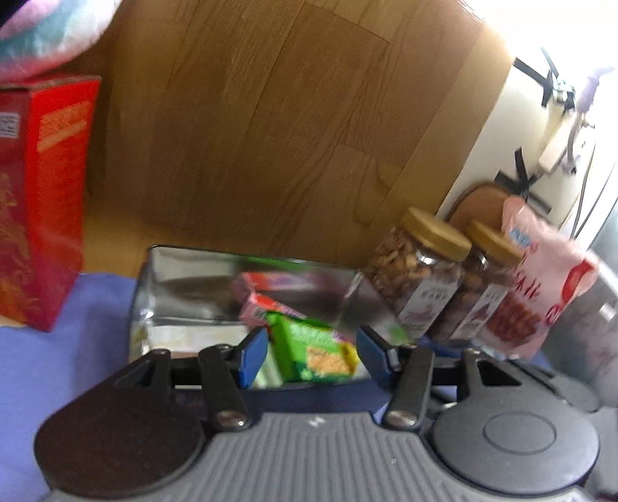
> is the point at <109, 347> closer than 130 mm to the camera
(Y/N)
N
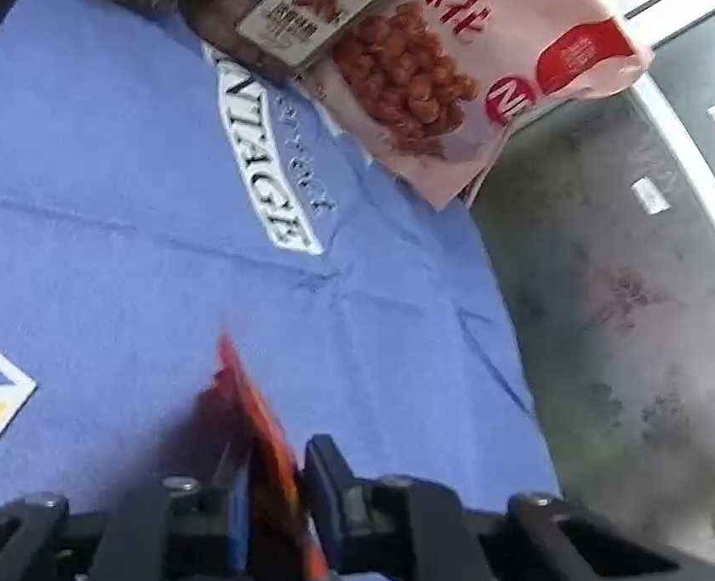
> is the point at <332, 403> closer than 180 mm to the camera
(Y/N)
N
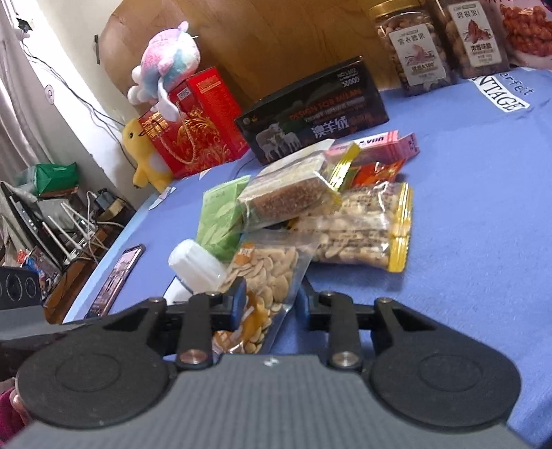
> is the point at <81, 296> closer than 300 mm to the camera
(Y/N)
N
